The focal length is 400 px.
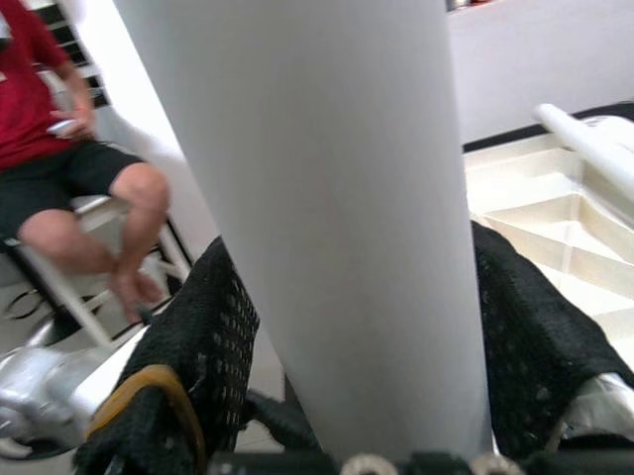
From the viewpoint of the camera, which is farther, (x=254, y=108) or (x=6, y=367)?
(x=6, y=367)

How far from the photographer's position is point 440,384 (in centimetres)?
6.0

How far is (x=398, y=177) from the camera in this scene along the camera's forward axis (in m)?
0.058

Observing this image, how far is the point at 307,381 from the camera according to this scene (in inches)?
2.54

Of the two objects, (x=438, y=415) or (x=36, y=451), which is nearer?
(x=438, y=415)

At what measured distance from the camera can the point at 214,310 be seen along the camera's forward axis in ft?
0.216

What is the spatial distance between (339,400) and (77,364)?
31.3 cm

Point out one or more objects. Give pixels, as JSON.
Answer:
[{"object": "seated person", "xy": [69, 188]}]

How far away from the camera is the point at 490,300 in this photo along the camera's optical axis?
6.8 centimetres

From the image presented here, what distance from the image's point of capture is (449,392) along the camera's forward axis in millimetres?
61

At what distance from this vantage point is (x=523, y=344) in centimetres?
6.0

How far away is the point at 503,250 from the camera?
0.072 meters

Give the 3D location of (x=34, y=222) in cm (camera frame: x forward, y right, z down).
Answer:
(102.0, -72.3, -2.0)

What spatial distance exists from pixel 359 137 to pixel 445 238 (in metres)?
0.019

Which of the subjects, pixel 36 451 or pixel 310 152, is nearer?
pixel 310 152

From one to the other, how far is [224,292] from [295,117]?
3.3cm

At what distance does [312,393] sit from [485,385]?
2.9 centimetres

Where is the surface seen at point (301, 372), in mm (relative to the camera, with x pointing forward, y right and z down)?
(64, -2, 23)
